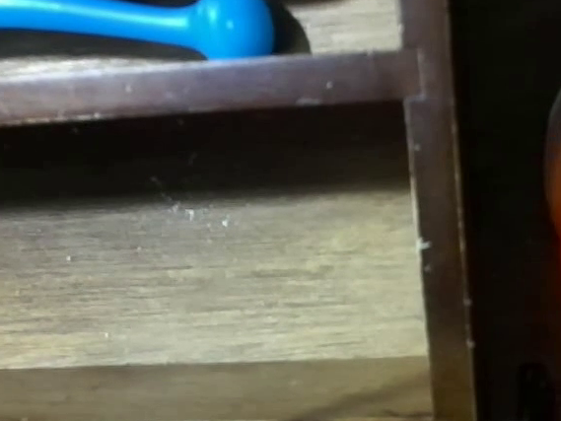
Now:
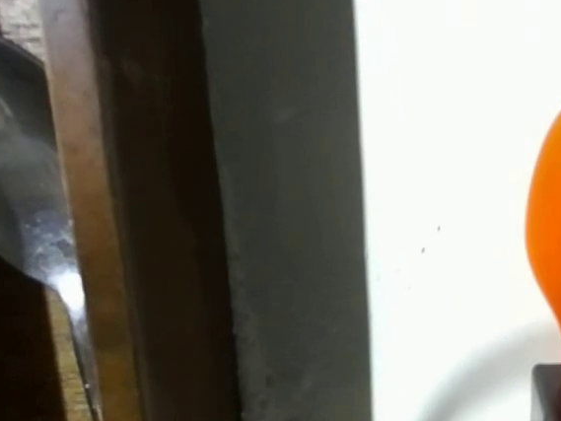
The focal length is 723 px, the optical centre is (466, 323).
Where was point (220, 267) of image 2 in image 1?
out of view
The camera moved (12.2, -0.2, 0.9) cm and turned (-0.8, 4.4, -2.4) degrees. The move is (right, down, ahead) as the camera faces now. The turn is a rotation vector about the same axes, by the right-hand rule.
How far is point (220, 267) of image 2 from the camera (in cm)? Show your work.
Match in image 1: out of view, so can't triangulate
Estimated depth ≈ 17.7 cm
